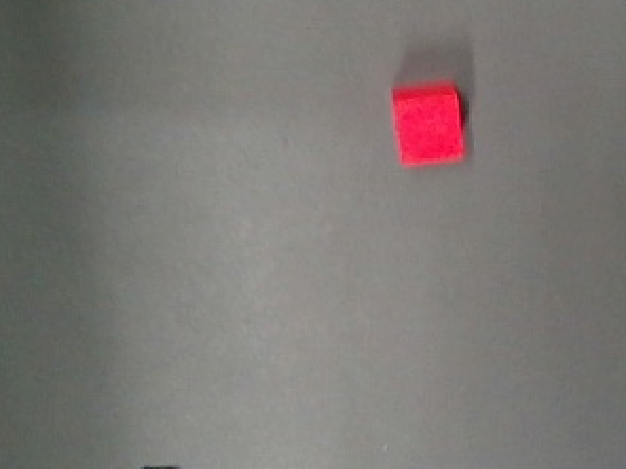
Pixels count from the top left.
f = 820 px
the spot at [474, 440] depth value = 56.8 centimeters
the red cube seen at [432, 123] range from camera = 44.9 centimeters
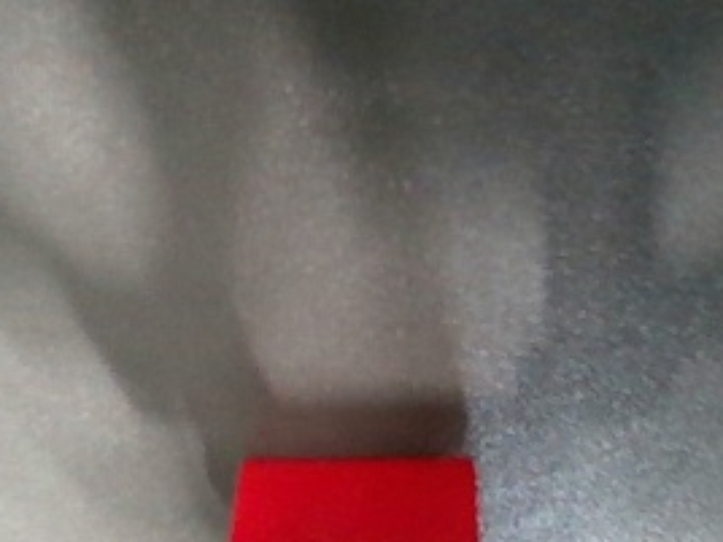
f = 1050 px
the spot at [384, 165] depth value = 10.9 centimeters
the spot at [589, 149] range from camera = 10.7 centimeters
